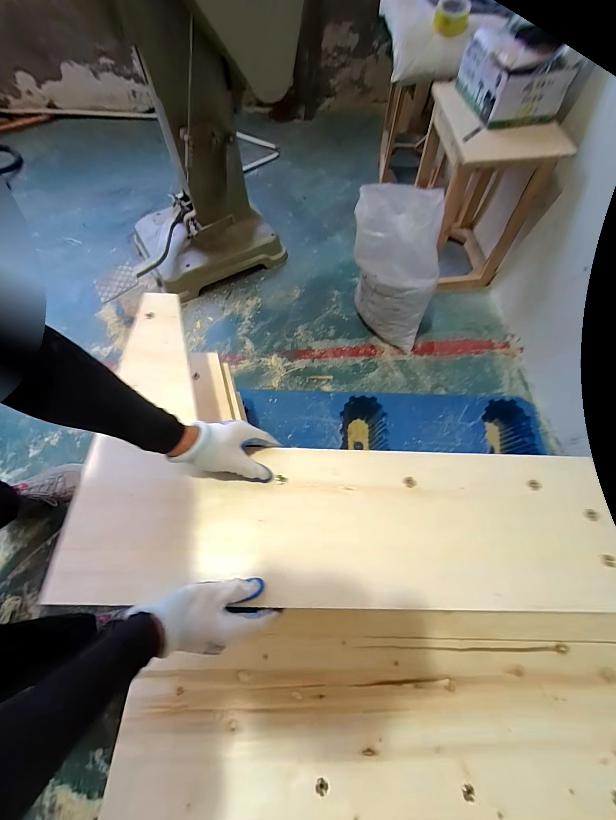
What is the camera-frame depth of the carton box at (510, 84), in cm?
93.4
